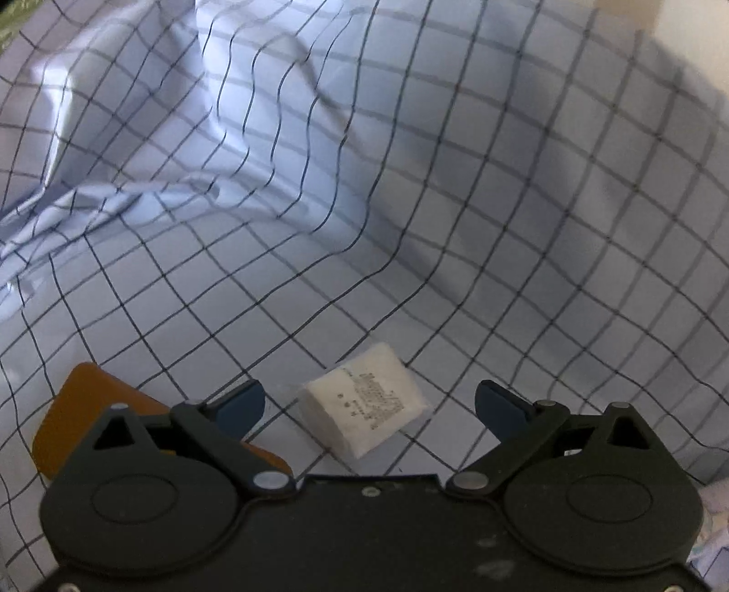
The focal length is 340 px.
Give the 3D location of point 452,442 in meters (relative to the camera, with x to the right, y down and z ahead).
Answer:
(0.048, 0.086, 0.190)

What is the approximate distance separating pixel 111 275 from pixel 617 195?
0.346m

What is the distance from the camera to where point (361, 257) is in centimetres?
27.5

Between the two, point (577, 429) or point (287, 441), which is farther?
point (287, 441)

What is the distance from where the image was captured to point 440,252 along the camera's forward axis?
25.3 centimetres

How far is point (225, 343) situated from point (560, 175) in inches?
9.23

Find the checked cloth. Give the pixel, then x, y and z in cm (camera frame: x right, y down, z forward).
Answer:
(410,182), at (2.6, -8.5, 23.4)

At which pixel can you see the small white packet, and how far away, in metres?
(364, 398), 0.172 metres

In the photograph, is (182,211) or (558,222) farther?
(182,211)

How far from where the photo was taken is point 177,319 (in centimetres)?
19.6

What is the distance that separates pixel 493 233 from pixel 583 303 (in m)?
0.082

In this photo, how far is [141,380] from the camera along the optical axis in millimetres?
164

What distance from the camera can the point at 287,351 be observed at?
205mm

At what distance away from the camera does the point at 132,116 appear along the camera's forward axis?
0.229 metres

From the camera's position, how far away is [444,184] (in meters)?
0.228

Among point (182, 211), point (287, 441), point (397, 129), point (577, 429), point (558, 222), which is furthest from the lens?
point (182, 211)

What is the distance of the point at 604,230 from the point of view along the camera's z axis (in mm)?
179

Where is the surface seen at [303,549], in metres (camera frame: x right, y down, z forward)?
(-0.010, 0.037, 0.040)

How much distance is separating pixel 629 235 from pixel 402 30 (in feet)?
0.658
